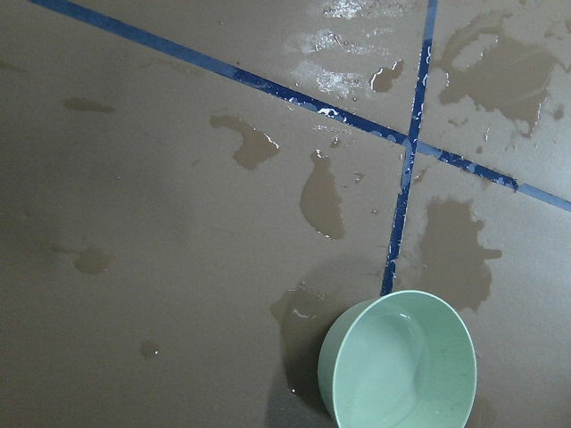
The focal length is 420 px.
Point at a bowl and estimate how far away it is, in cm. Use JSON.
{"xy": [397, 366], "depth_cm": 32.1}
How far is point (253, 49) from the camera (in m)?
0.302
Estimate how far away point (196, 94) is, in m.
0.283
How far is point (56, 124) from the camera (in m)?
0.250
